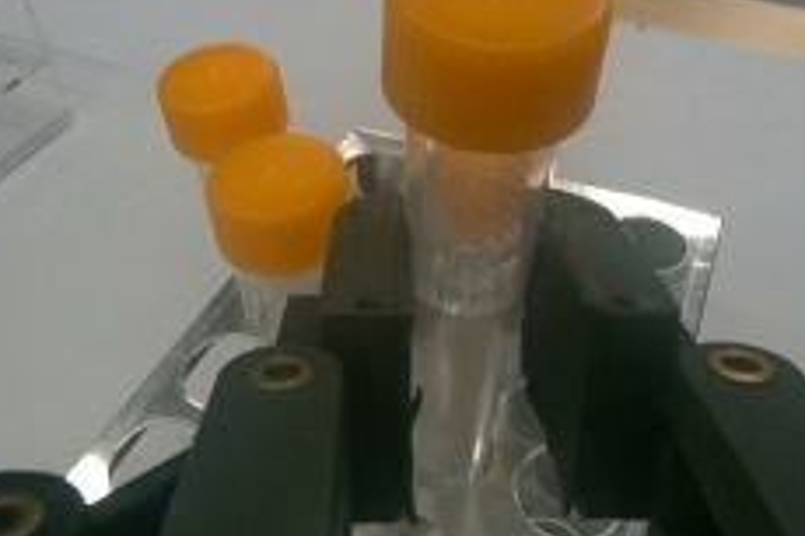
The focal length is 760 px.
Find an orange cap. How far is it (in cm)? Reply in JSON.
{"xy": [498, 12], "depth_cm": 6.3}
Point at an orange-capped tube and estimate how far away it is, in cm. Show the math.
Pixel: (218, 89)
Edge pixels: (169, 125), (278, 70)
Span in the image = sqrt((278 - 169)^2 + (125 - 70)^2) = 122 px
True span ≈ 2.0 cm
Distance = focal length * true span / span in the image = 760 * 2.0 / 122 = 12.5 cm
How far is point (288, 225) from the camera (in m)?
0.105
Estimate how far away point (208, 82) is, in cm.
12.6
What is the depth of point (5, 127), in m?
0.317
